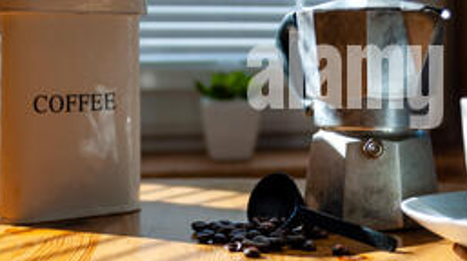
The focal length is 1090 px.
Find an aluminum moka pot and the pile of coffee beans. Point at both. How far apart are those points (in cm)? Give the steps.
Aluminum moka pot: pixel (366, 42), depth ≈ 68.7 cm
Pile of coffee beans: pixel (260, 236), depth ≈ 63.5 cm
Offset across the image ≈ 13.2 cm
Depth offset = 68.7 - 63.5 = 5.2 cm
Distance = √(offset across the image² + depth offset²) = √(13.2² + 5.2²) = 14.2 cm
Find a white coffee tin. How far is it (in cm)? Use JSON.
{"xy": [48, 98], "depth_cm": 69.5}
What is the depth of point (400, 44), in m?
0.690
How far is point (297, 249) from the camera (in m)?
0.622
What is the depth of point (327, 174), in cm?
69.5
